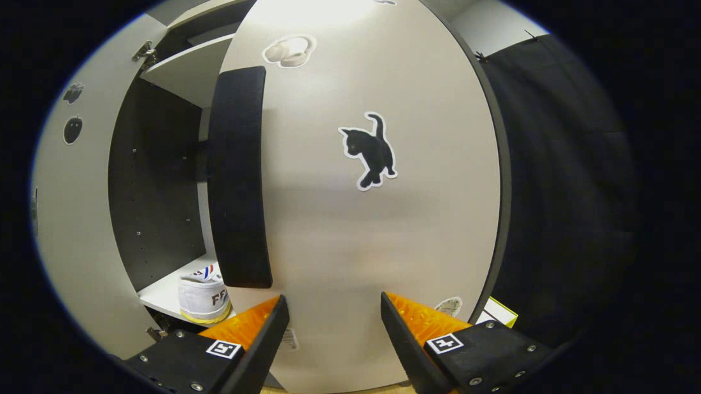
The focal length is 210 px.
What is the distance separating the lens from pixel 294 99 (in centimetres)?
12.2

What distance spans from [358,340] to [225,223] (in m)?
0.164

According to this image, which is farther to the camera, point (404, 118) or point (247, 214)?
point (404, 118)

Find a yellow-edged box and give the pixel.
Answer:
(496, 310)

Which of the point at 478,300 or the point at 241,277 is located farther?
the point at 478,300

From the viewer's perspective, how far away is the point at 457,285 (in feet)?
0.506

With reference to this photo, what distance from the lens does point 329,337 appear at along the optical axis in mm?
140

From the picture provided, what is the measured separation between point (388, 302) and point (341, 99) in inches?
6.47

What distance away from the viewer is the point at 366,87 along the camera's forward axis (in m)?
0.128

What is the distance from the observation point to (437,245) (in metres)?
0.146

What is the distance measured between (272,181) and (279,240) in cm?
4.5

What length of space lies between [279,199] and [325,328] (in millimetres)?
130

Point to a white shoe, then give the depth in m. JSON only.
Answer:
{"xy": [204, 297], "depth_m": 0.145}

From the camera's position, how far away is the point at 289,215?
5.03 inches

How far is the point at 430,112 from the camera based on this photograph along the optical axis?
13.6 cm

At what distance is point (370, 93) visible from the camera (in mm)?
129

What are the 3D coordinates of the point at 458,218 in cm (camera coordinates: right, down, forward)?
(8.7, 1.9, 14.7)

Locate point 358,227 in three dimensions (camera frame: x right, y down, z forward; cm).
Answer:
(0.5, 2.3, 13.5)
